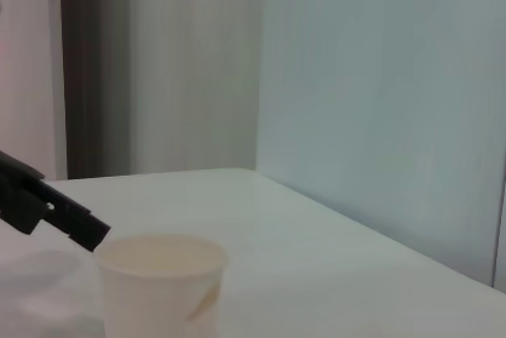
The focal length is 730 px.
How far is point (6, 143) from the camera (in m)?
1.788
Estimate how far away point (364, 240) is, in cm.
69.3
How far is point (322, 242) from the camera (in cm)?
68.1
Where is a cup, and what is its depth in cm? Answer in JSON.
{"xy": [160, 279], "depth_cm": 39.0}
